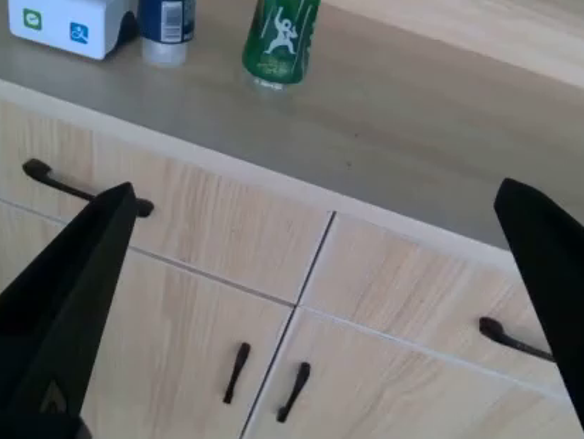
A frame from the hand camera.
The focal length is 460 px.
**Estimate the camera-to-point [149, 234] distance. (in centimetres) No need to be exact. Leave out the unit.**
44

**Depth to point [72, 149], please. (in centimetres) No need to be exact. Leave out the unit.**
40

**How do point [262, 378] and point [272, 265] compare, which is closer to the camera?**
point [272, 265]

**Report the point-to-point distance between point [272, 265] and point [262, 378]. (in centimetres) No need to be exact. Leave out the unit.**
18

